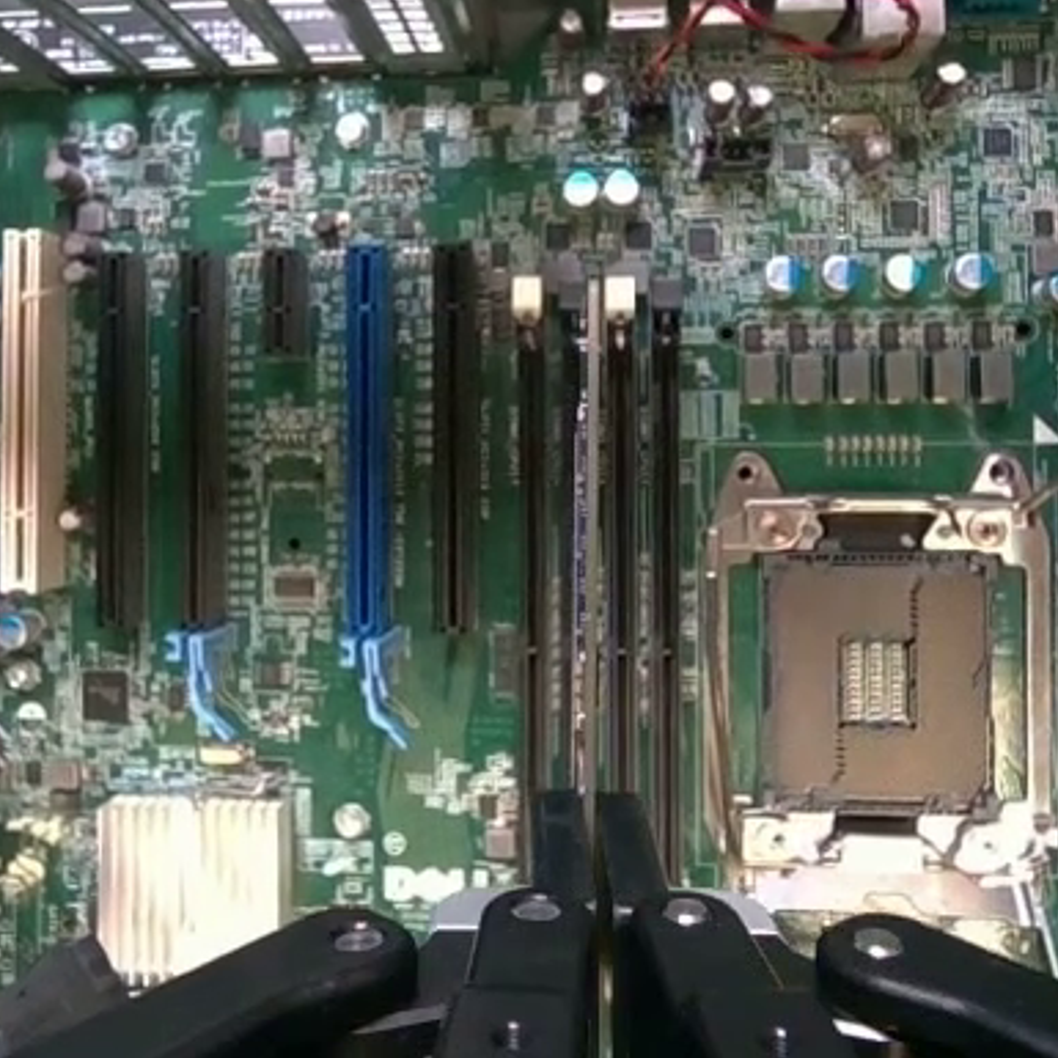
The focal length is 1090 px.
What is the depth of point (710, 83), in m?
0.243
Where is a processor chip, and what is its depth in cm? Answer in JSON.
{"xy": [878, 644], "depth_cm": 24.6}
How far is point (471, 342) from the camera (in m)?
0.255
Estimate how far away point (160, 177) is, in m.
0.267
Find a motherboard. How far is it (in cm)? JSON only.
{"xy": [421, 452], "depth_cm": 25.9}
